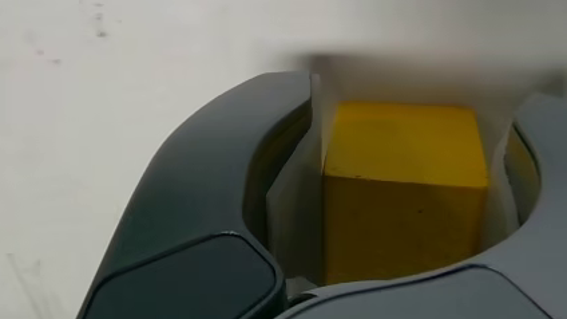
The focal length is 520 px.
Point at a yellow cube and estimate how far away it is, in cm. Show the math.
Pixel: (405, 169)
Edges: (324, 193), (486, 193)
Size in the image = 486 - 324 = 162 px
Actual size ≈ 3.6 cm
Depth = focal length · actual size / size in the image = 520 · 3.6 / 162 = 11.6 cm
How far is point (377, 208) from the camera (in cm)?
12.0
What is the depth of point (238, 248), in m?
0.074
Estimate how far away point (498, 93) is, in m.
0.145
